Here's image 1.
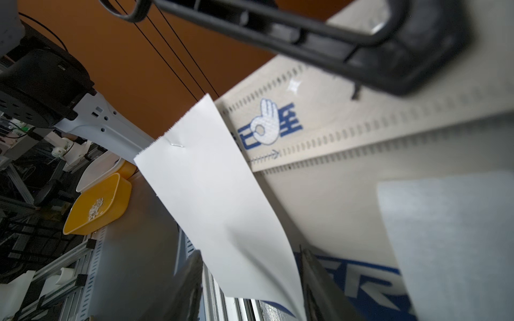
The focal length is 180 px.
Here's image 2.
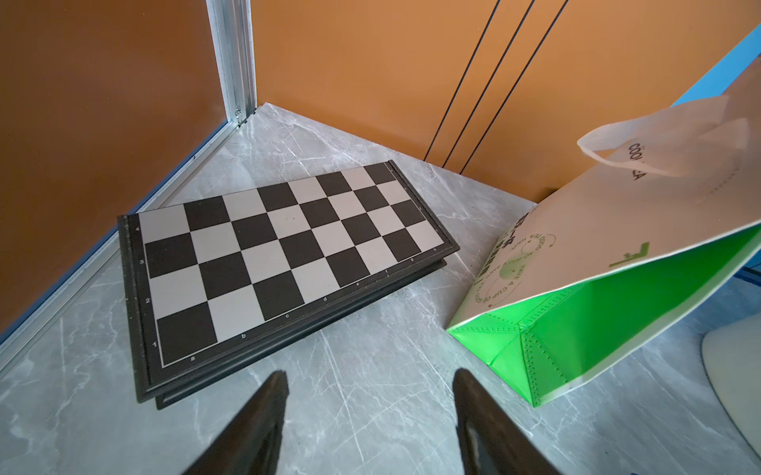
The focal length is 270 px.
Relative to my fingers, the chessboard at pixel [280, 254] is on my left.
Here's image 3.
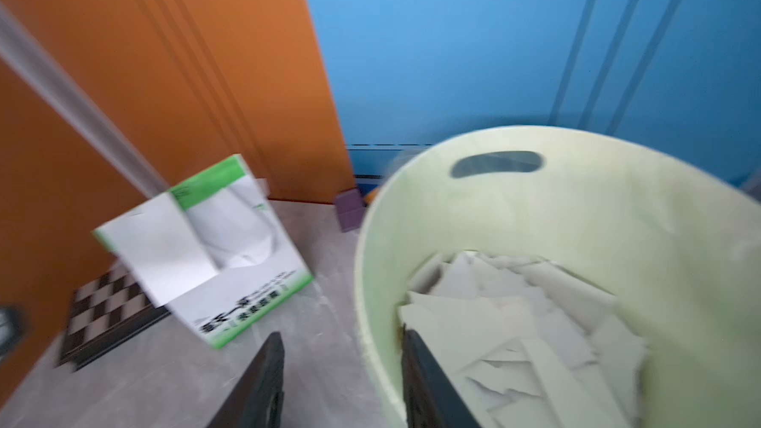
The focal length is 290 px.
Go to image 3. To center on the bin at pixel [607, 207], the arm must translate right.
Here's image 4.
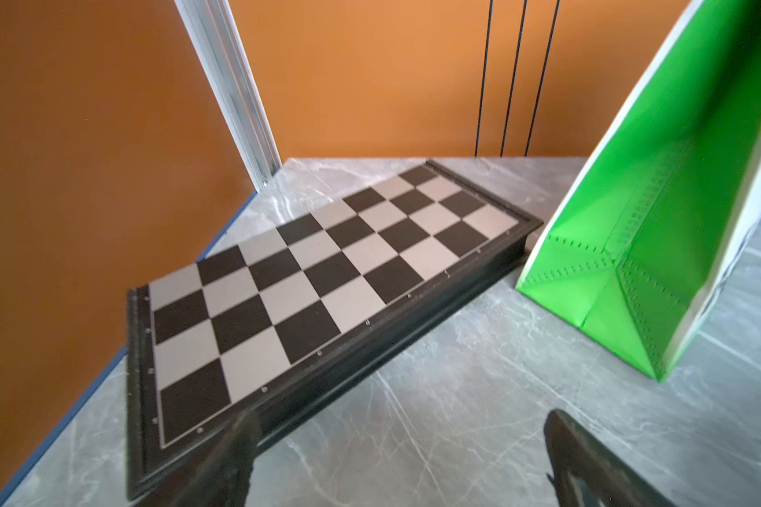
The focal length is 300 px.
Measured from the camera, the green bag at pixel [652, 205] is 18 centimeters away.
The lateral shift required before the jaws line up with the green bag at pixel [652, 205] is 15 centimeters to the right.
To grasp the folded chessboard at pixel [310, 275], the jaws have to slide left.
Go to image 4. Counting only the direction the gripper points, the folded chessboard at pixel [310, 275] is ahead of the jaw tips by 14 centimeters.
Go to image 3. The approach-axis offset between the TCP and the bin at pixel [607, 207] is 17 centimeters.
